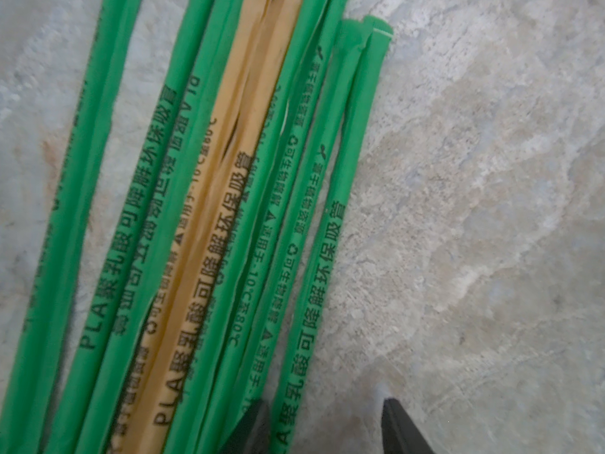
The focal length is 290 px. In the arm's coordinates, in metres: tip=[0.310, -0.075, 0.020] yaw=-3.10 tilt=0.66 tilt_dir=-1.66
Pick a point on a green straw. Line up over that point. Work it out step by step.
Green straw: at (325, 241)
Going straight down, the gripper lands at: (326, 402)
Offset right in the picture ≈ -0.001 m
Offset up in the picture ≈ 0.053 m
Picture right, in the arm's axes = (cos(yaw), sin(yaw)) = (cos(-3.10), sin(-3.10)) = (-0.999, -0.042)
Picture up, in the arm's axes = (-sin(yaw), cos(yaw)) = (0.042, -0.999)
Move = offset right × picture right + offset up × picture up = -0.001 × (-0.999, -0.042) + 0.053 × (0.042, -0.999) = (0.003, -0.053) m
Target = tip + move = (0.310, -0.075) + (0.003, -0.053) = (0.313, -0.128) m
Length of the move = √(0.003² + (-0.053)²) = 0.053 m
Lined up to begin with (within 0.02 m)? 0.053 ≥ 0.02, so no
